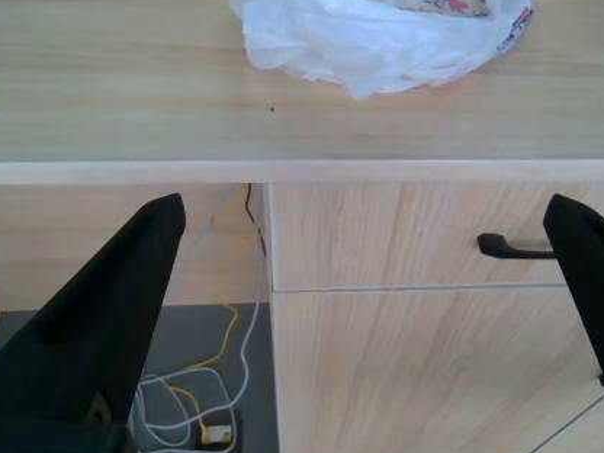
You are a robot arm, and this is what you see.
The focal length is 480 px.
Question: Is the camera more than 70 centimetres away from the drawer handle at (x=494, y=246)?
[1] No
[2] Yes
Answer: 1

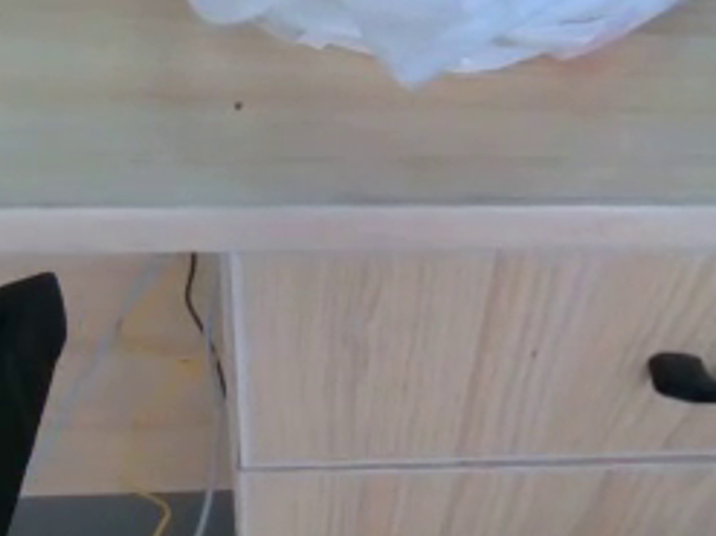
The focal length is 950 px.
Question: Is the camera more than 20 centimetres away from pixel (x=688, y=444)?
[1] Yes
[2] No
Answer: 1

